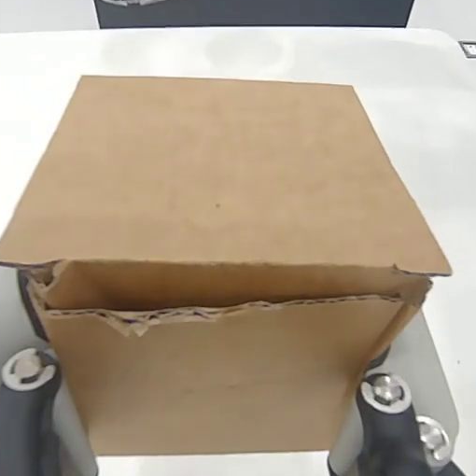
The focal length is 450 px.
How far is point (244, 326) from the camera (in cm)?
8.8
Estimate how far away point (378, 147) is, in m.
0.11
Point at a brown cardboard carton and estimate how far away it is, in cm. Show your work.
Pixel: (218, 250)
Endpoints: (10, 265), (447, 265)
Size in the image = 447 − 10 = 437 px
True size ≈ 8.1 cm
Depth = focal length × true size ÷ size in the image = 450 × 8.1 ÷ 437 = 8.3 cm
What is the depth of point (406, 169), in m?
0.37
